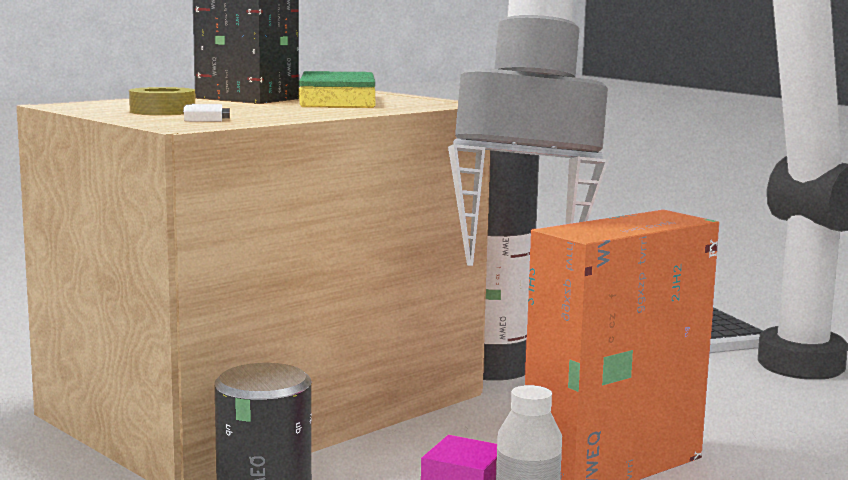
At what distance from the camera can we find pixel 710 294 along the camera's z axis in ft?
3.290

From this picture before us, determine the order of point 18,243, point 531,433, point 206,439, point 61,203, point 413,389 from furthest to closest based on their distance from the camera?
point 18,243, point 413,389, point 61,203, point 206,439, point 531,433

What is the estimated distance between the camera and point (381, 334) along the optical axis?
1.071 m

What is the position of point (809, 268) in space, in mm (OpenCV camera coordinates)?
(409, 30, 1243)

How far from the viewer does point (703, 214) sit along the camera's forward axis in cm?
213.2

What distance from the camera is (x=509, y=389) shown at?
120.4 centimetres

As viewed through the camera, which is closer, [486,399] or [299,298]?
[299,298]

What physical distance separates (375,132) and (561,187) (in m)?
1.395

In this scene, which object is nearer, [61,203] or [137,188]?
[137,188]

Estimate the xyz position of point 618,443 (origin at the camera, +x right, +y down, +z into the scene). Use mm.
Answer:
(160, 168, 965)

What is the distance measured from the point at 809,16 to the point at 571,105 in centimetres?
32.8

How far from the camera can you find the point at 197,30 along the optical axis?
1.120 m

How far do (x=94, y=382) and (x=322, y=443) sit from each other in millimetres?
205

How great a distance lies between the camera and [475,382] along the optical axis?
3.861ft

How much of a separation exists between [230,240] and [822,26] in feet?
2.063

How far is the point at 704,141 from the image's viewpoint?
3.111 m

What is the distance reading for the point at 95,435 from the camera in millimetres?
1027

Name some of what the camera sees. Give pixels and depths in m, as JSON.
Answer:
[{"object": "box", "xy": [623, 339], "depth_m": 0.944}, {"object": "bottle", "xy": [529, 438], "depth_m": 0.863}]
